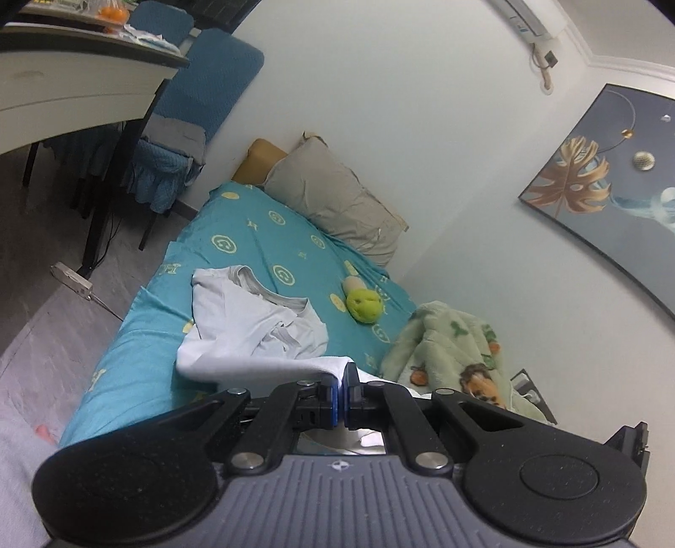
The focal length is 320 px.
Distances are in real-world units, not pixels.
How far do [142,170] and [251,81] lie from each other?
2.198 ft

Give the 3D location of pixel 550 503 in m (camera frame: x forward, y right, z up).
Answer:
(0.039, 0.039, -0.039)

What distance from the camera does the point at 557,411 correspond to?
819mm

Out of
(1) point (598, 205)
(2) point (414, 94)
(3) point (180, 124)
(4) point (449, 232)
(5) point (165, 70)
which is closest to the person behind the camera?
(5) point (165, 70)

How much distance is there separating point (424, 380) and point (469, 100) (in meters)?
1.460

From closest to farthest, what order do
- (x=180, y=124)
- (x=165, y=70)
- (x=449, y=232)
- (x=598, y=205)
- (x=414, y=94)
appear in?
(x=165, y=70), (x=598, y=205), (x=180, y=124), (x=414, y=94), (x=449, y=232)

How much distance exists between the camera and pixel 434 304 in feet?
2.572

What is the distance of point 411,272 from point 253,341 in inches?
55.30

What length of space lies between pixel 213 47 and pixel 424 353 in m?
1.498

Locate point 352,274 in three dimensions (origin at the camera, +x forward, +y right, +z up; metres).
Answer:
(1.283, 0.044, 0.085)

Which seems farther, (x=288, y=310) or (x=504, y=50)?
(x=504, y=50)

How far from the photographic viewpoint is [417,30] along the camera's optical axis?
110.1 centimetres

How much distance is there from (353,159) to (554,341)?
1210 mm

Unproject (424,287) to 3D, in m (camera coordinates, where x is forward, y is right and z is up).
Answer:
(1.699, 0.456, 0.041)

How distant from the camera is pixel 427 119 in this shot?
54.19 inches

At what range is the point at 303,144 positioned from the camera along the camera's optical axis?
1298 millimetres

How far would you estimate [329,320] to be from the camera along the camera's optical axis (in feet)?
2.961

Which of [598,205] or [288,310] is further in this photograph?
[598,205]

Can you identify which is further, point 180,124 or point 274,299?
point 180,124

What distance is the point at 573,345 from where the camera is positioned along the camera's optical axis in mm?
870

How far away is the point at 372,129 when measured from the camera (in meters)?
1.381

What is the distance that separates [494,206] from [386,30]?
3.507 ft

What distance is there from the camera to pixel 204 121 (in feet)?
3.946
